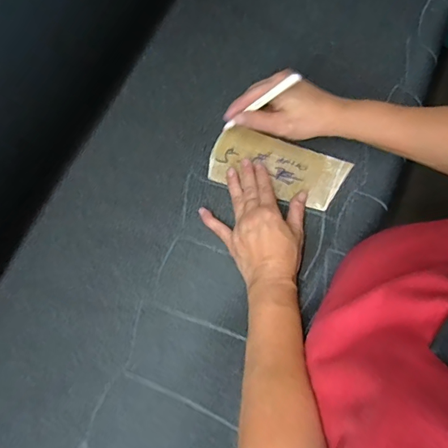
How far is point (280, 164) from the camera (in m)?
0.516
